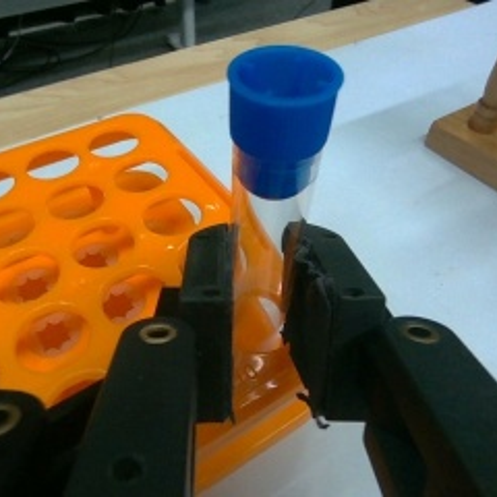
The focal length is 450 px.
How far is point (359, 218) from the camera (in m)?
0.206
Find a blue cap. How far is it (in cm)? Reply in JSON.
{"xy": [284, 77], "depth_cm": 5.9}
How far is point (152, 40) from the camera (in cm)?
178.1
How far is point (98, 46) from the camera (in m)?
1.736
